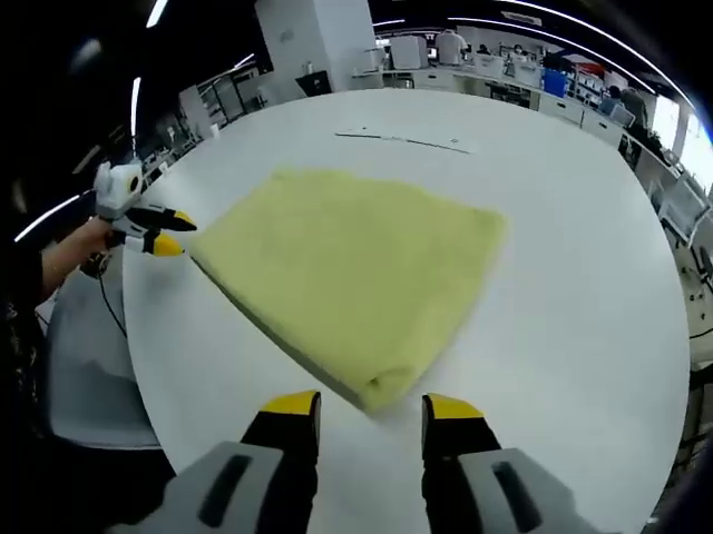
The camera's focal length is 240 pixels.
nearer the camera, the spot at pixel 457,350 or the spot at pixel 377,134: the spot at pixel 457,350
the spot at pixel 392,203 depth from viewpoint: 24.7 centimetres
dist the spot at pixel 275,208 to the spot at pixel 392,203: 15.6 centimetres
line length the spot at pixel 457,350 to the spot at pixel 377,134: 42.4 centimetres
foreground pick, the spot at pixel 448,364 vs the spot at pixel 275,208: the spot at pixel 448,364
the spot at pixel 360,87 / the spot at pixel 469,379 distance: 314.4 centimetres
the spot at pixel 469,379 vs the spot at pixel 360,87 nearer: the spot at pixel 469,379
